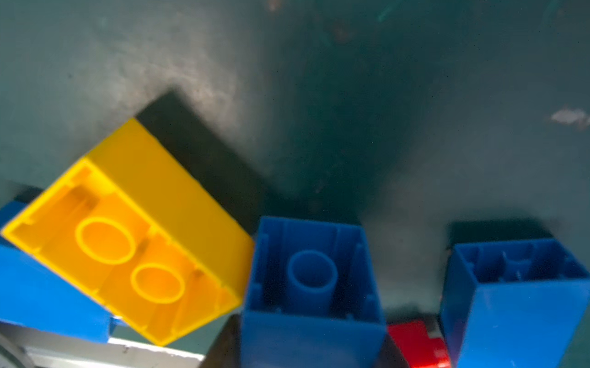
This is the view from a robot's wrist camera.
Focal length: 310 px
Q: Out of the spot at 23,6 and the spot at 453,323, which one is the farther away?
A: spot at 453,323
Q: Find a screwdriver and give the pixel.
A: not visible
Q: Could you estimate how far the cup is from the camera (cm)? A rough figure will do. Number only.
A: not in this picture
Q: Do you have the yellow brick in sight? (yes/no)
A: yes
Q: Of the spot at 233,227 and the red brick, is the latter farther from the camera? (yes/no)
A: yes
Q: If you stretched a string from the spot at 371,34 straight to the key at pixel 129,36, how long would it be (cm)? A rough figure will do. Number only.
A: not found
